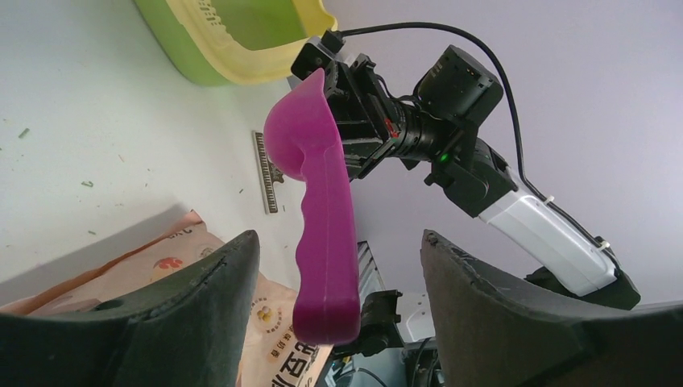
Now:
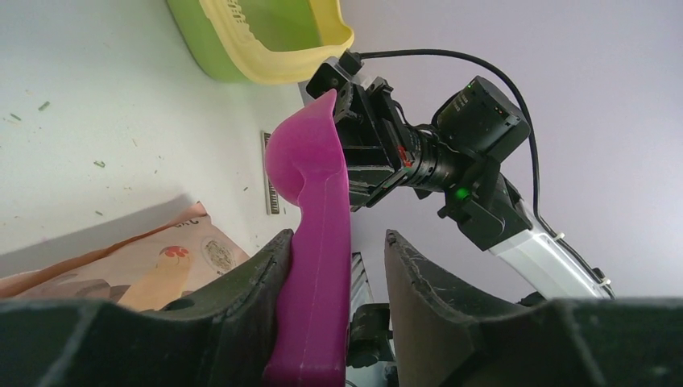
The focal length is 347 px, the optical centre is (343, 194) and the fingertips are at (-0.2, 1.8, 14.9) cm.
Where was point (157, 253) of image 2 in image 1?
[151, 267]
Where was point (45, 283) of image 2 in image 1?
[41, 308]
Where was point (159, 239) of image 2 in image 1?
[153, 253]
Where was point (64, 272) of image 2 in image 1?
[60, 296]
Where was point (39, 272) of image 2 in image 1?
[35, 297]
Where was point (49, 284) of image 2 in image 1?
[45, 308]
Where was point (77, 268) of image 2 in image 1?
[72, 289]
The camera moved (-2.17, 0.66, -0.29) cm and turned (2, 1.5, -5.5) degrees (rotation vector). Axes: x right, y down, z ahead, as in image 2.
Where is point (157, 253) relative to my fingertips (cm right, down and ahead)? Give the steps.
Match in image 1: (151, 267)
Lens distortion: small
Without the rotation = (151, 267) rotated by (-2, -1.5, 5.5) degrees = (131, 261)
Disparity in x = 131 - 157 = -26 px
Pixels from centre = 131 - 343 = -212 px
Depth = (focal length · move right - pixels from centre · move ahead) / disparity = (347 · (-2.17) - (-212) · (-0.29)) / (-26) = (-752.99 - 61.48) / (-26) = -814.47 / (-26) = 31.3 cm
Right of the camera = (x - centre x) · depth / focal length = (157 - 343) · 31.3 / 347 = -16.8 cm
Down from the camera = (y - centre y) · depth / focal length = (253 - 194) · 31.3 / 347 = 5.3 cm
Offset = (right, down, depth) - fingertips = (-16.8, 5.3, 31.3) - (-0.2, 1.8, 14.9) = (-16.6, 3.5, 16.4) cm
Between the fingers? no
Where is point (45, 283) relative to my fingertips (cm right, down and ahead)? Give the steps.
Match in image 1: (41, 308)
Lens distortion: small
Without the rotation = (41, 308) rotated by (-2, -1.5, 5.5) degrees = (11, 293)
Disparity in x = 11 - 45 = -34 px
Pixels from centre = 11 - 343 = -332 px
Depth = (focal length · move right - pixels from centre · move ahead) / disparity = (347 · (-2.17) - (-332) · (-0.29)) / (-34) = (-752.99 - 96.28) / (-34) = -849.27 / (-34) = 25.0 cm
Right of the camera ≈ -21.7 cm
Down from the camera ≈ 6.5 cm
Offset = (right, down, depth) - fingertips = (-21.7, 6.5, 25.0) - (-0.2, 1.8, 14.9) = (-21.5, 4.7, 10.1) cm
Between the fingers? no
